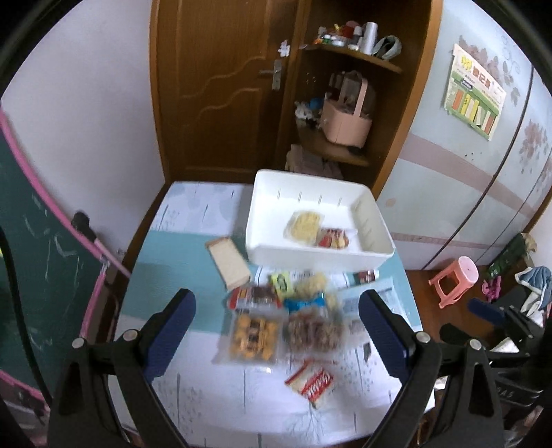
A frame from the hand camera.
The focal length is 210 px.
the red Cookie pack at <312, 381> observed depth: 0.291 m
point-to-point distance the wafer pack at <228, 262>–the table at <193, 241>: 0.110 m
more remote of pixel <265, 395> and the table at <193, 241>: the table at <193, 241>
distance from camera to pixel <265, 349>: 0.305 m
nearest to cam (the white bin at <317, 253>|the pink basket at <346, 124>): the white bin
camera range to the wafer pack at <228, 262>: 0.434 m
